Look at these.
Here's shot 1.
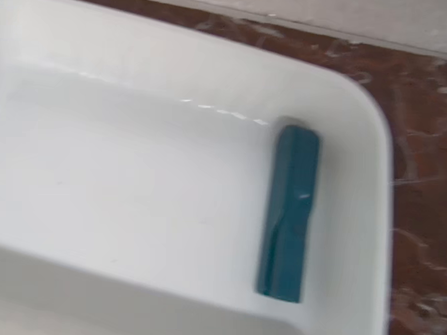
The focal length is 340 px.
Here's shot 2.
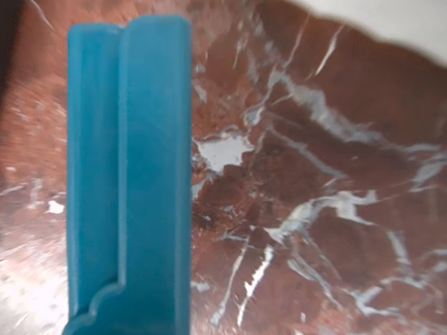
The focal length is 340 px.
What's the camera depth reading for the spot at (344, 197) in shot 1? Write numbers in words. Thirty-two centimetres
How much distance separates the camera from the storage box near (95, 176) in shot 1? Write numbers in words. Twenty-eight centimetres
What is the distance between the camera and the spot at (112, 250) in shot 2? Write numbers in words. Seven centimetres
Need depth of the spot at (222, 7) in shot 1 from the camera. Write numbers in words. Thirty-nine centimetres
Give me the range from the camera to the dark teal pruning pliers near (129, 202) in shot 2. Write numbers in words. Seven centimetres
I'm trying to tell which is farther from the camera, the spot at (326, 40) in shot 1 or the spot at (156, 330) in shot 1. The spot at (326, 40) in shot 1
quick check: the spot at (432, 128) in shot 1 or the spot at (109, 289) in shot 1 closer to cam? The spot at (109, 289) in shot 1
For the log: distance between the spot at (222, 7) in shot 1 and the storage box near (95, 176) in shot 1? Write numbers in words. Twenty-three centimetres
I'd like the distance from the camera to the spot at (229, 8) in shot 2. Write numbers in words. Fourteen centimetres
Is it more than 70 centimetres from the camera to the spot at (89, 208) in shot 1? No
